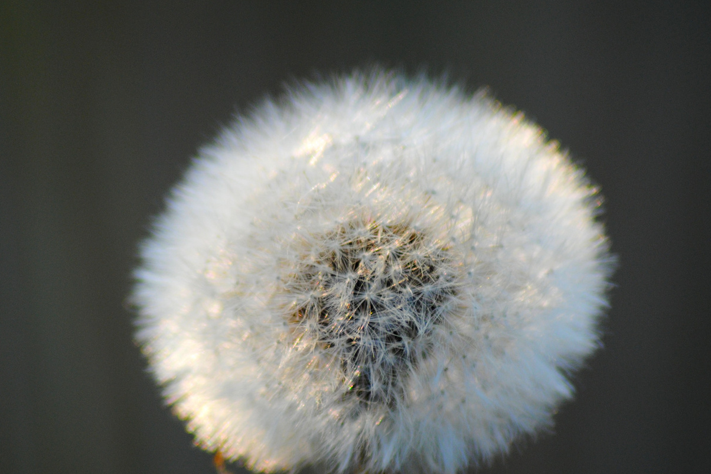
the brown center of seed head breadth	0.6 inches
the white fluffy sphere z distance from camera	2.1 inches
